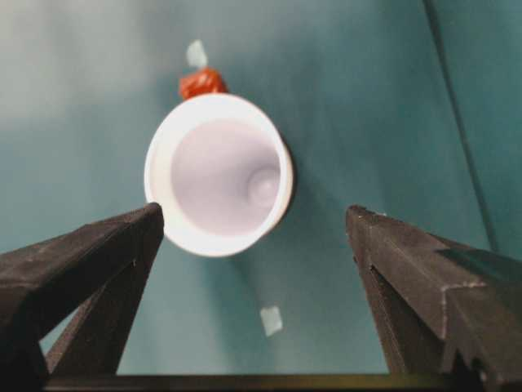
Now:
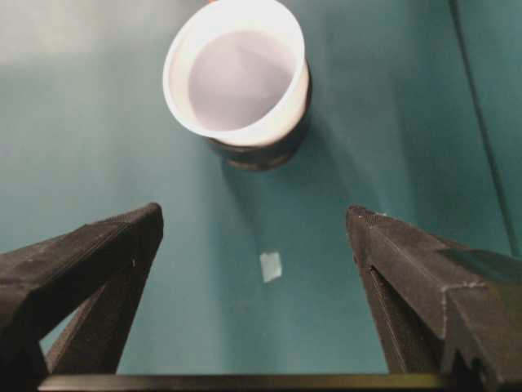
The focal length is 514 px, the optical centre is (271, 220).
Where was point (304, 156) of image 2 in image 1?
[293, 209]
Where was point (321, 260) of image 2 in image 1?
[319, 311]
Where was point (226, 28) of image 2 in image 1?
[200, 116]
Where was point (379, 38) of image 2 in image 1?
[362, 74]
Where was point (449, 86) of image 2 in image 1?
[437, 121]
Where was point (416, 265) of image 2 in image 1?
on the gripper
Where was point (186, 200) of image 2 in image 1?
[180, 263]
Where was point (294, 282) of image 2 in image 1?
[295, 334]
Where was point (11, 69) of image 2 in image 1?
out of view
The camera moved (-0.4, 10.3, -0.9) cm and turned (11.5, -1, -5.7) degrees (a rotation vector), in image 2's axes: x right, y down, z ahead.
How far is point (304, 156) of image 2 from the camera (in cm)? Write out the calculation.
In image 1: (293, 209)
Lens distortion: small
Corrected for the turn = (293, 209) rotated by (-11.5, 1, 5.7) degrees = (298, 316)
Shift in y = 316 - 156 = 160 px
Pixels from centre = 316 - 220 = 96 px
Depth = (focal length * move down - pixels from centre * move ahead) / shift = (514 * 10.3 - 96 * (-0.9)) / 160 = (5294.2 - (-86.4)) / 160 = 5380.6 / 160 = 33.6 cm
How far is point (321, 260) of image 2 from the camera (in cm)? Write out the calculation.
In image 1: (319, 311)
Lens distortion: small
Corrected for the turn = (319, 311) rotated by (-11.5, 1, 5.7) degrees = (316, 428)
Shift in y = 428 - 260 = 168 px
Pixels from centre = 428 - 220 = 208 px
Depth = (focal length * move down - pixels from centre * move ahead) / shift = (514 * 10.3 - 208 * (-0.9)) / 168 = (5294.2 - (-187.2)) / 168 = 5481.4 / 168 = 32.6 cm
